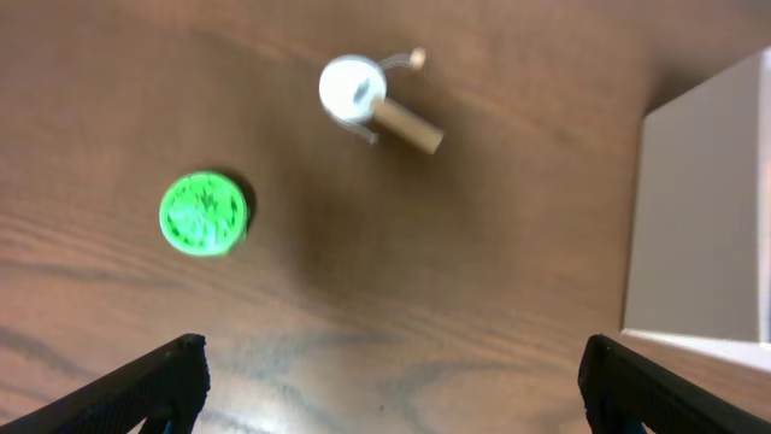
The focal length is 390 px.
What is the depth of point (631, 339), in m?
0.295
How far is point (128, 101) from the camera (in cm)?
27.3
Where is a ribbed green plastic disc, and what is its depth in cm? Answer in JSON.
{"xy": [205, 211], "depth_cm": 24.3}
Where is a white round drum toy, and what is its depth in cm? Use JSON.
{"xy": [352, 83], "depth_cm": 28.9}
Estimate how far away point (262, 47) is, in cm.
29.6
